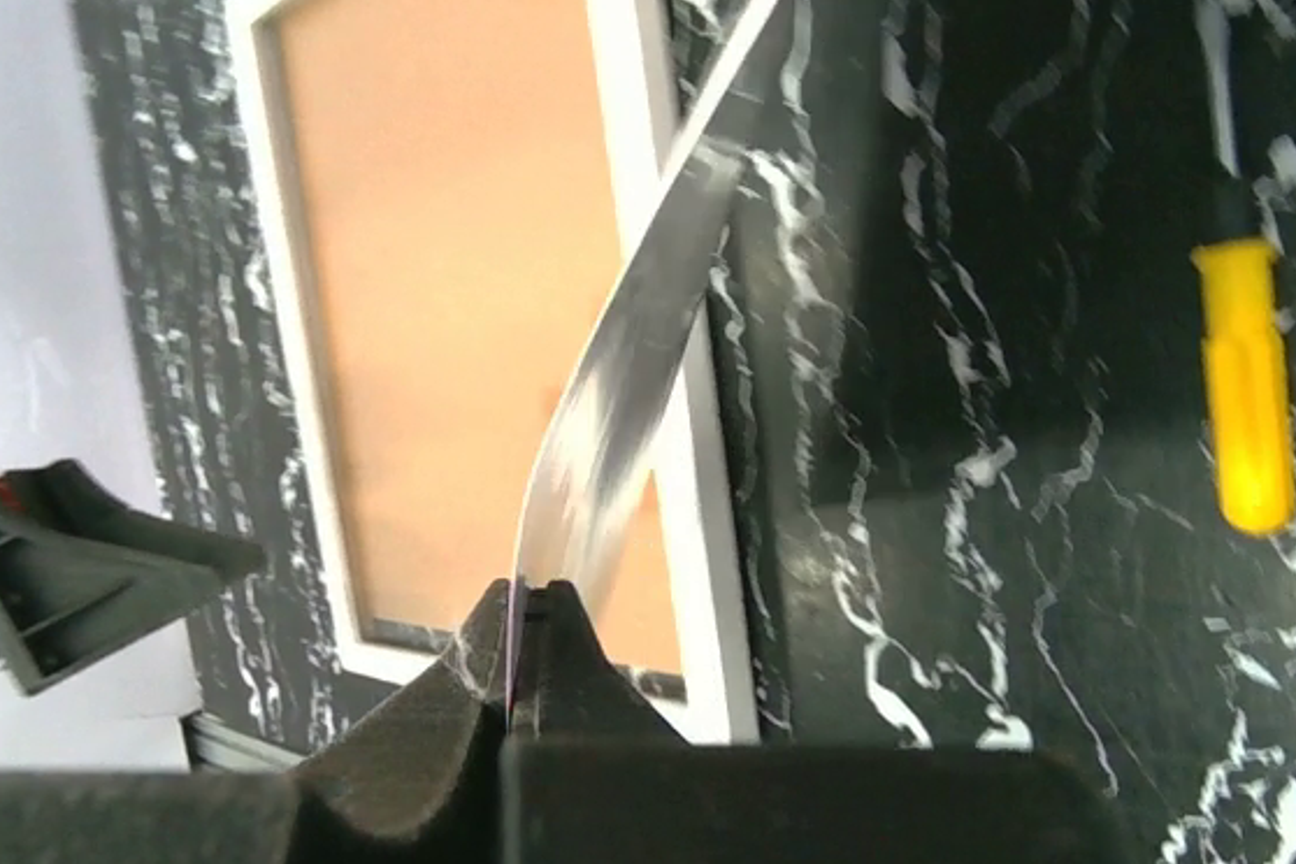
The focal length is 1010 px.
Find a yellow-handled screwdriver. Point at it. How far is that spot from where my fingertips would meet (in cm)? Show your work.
Where the fingertips would meet: at (526, 599), depth ≈ 14.9 cm
Yellow-handled screwdriver: at (1246, 363), depth ≈ 28.0 cm
Forward = object depth − fingertip depth = 28.0 − 14.9 = 13.1 cm
Right of the fingertips ≈ 19.5 cm
Down from the fingertips ≈ -5.0 cm
Distance = √(forward² + right² + down²) = √(13.1² + 19.5² + (-5.0)²) = 24.0 cm
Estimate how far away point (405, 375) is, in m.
0.593
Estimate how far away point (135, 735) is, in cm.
92.1
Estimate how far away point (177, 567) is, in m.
0.430
